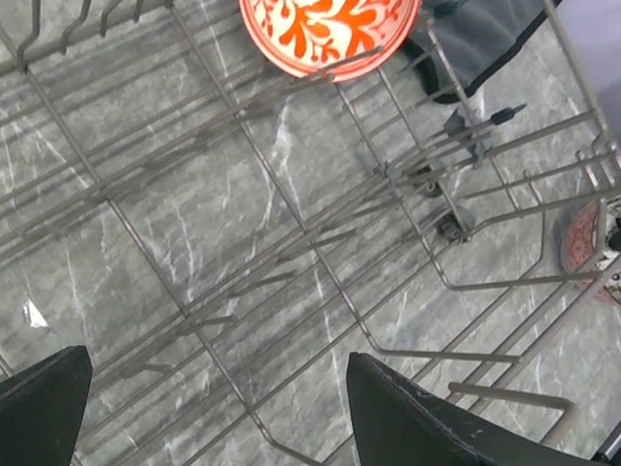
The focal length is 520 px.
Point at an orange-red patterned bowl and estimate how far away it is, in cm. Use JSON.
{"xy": [307, 28], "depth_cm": 36.8}
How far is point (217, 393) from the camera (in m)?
0.379
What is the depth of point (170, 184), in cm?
37.6
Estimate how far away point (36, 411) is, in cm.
11.1
